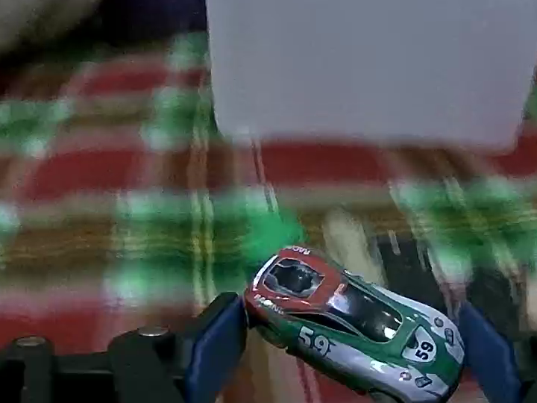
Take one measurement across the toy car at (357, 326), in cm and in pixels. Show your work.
True size ~ 2.6 cm
Opposite edges: (329, 375), (380, 287)
Size in the image = sqrt((380 - 329)**2 + (375 - 287)**2) = 102 px
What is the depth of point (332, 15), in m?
0.362
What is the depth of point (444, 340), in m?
0.132
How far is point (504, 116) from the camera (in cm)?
41.6
